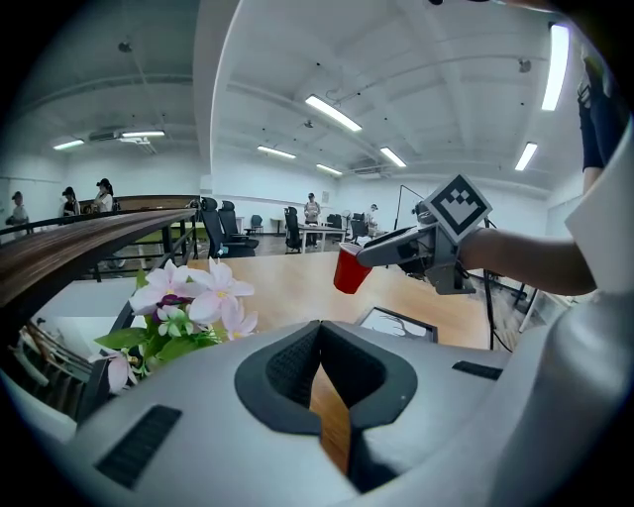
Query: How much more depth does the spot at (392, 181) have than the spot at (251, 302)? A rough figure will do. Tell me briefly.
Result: About 4.69 m.
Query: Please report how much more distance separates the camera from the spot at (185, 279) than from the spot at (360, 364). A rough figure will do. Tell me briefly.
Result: Close to 0.07 m.
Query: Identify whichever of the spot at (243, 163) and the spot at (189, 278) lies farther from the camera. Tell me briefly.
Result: I'd go with the spot at (243, 163).
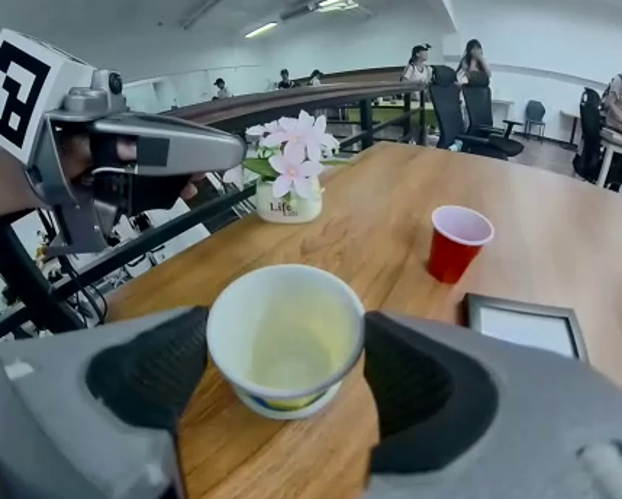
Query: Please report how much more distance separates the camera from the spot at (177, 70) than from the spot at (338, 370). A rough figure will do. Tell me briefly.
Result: Close to 3.60 m.
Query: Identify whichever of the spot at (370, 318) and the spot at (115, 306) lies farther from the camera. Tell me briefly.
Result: I'd go with the spot at (115, 306).
